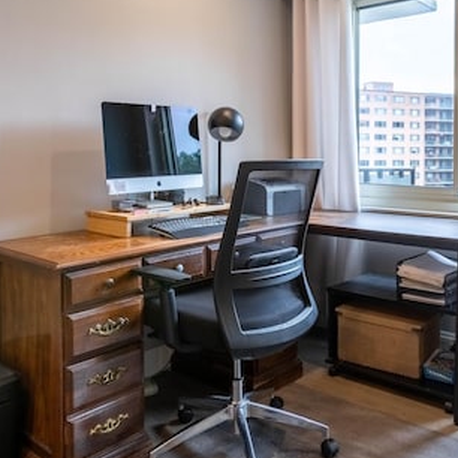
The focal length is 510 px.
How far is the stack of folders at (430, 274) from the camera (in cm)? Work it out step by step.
Edge pixels: (396, 276), (457, 276)
Actual size ≈ 28.6 cm
Size in the image = 457 - 396 = 61 px
Depth = focal length * actual size / size in the image = 510 * 28.6 / 61 = 239.1 cm
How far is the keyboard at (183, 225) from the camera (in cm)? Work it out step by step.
Edge pixels: (150, 229), (226, 220)
Actual size ≈ 32.8 cm
Size in the image = sqrt((226 - 150)^2 + (229 - 220)^2) = 77 px
Depth = focal length * actual size / size in the image = 510 * 32.8 / 77 = 217.2 cm
